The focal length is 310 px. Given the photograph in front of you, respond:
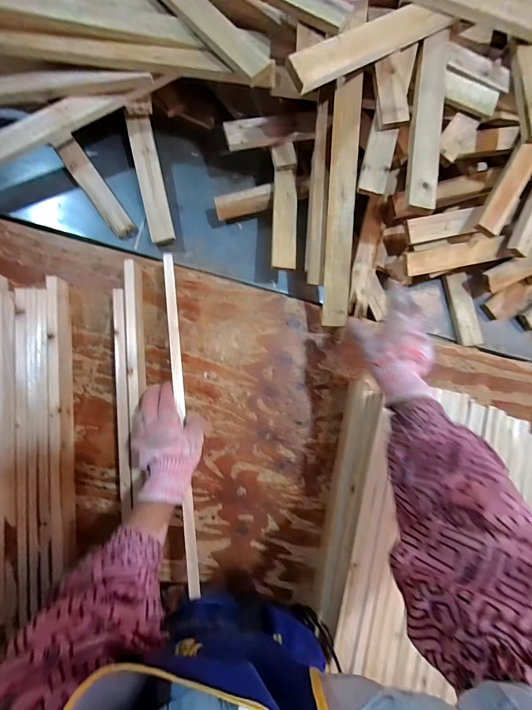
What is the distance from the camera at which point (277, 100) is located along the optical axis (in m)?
0.563

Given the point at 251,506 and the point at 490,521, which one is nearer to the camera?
the point at 490,521

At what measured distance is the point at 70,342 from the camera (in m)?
0.516

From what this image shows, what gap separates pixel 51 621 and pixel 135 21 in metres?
0.790

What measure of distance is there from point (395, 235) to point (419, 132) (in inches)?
6.38

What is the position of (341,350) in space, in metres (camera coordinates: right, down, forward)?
(0.136, -0.007, 0.563)

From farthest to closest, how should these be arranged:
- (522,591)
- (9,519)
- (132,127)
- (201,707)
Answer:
(132,127) > (9,519) > (522,591) > (201,707)

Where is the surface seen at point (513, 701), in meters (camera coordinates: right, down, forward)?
(0.145, 0.202, 0.183)

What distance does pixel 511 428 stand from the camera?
494 mm

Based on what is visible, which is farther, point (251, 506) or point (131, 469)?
point (251, 506)

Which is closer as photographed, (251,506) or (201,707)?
(201,707)

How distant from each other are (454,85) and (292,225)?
0.316 meters

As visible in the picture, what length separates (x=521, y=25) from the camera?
0.489m

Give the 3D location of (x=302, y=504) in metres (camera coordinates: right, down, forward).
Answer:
(0.061, 0.255, 0.532)

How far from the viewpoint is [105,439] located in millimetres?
509

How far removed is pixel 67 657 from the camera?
25.2cm

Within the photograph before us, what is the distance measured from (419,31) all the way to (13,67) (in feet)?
2.140

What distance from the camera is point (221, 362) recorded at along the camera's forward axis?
544 mm

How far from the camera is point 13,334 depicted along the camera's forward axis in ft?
1.562

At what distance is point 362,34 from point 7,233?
0.622m

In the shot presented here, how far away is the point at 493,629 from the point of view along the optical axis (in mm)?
228

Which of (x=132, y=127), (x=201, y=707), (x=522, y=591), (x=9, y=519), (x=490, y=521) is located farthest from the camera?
(x=132, y=127)

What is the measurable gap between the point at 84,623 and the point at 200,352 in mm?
361
